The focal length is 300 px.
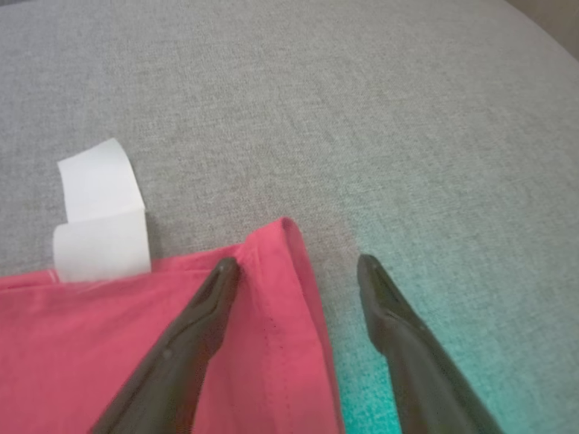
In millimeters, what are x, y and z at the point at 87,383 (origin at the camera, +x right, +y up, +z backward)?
(-55, -45, -76)

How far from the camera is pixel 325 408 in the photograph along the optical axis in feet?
0.249

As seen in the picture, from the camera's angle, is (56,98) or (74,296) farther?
(56,98)

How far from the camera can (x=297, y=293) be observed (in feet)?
0.282

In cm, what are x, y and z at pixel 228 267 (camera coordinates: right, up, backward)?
(-1.9, -1.6, -9.1)

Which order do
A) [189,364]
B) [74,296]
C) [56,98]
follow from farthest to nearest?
[56,98] > [74,296] > [189,364]

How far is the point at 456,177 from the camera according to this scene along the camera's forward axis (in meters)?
0.131

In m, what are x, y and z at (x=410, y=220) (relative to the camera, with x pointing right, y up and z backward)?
(0.048, -0.002, -0.118)

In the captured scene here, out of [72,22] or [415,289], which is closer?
[415,289]

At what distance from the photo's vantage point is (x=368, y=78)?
6.26 inches

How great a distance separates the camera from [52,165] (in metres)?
0.116

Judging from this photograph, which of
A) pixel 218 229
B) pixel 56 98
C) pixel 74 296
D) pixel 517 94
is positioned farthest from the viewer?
pixel 517 94

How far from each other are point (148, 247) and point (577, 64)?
299mm

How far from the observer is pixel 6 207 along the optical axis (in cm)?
10.6

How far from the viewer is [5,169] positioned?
0.374 feet

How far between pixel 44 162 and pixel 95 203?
1.26 inches

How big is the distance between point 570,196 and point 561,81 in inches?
3.90

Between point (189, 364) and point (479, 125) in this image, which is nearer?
point (189, 364)

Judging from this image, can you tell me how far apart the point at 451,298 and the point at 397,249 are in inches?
1.01

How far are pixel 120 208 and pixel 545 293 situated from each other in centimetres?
16.3

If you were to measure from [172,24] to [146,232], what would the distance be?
0.138m

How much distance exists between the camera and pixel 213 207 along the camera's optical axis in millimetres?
113

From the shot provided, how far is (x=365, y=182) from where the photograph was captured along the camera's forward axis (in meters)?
0.125
